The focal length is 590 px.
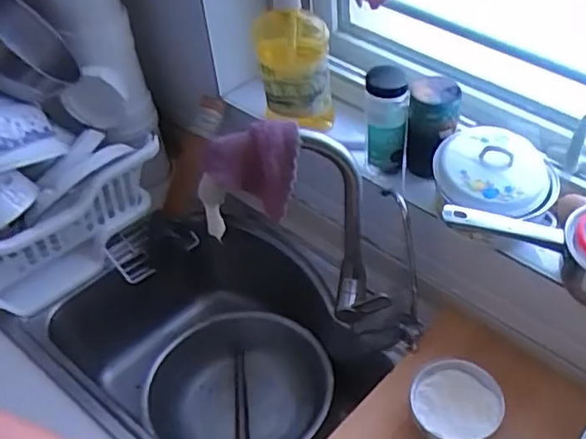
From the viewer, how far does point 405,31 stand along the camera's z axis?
1.006m

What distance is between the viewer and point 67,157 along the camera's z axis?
0.962 metres

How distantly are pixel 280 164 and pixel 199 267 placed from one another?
542mm

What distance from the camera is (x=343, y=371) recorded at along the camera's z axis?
1.008 metres

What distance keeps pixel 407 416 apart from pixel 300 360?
1.078ft

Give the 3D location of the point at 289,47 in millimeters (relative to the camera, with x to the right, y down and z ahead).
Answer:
(1, -255, 942)

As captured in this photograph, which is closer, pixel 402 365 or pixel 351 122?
pixel 402 365

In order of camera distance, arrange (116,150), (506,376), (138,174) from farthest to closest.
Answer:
(138,174) > (116,150) > (506,376)

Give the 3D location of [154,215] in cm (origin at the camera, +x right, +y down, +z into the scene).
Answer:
(-23.3, -0.1, 107.7)

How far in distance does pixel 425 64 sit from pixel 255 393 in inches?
25.72

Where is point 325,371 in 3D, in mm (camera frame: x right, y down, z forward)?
(60, 269, 1019)

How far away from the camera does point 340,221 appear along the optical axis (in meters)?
1.033

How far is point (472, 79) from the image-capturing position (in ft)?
3.198

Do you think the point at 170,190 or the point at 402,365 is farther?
the point at 170,190

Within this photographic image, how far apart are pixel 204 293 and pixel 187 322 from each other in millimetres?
76

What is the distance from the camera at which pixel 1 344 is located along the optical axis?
3.131ft

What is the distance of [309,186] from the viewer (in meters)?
1.013

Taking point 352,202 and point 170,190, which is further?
point 170,190

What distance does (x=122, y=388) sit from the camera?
1.125 metres

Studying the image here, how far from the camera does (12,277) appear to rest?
0.989 meters

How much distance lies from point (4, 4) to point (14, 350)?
50.5cm

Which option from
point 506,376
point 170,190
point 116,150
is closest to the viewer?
point 506,376

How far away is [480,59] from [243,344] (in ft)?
2.139
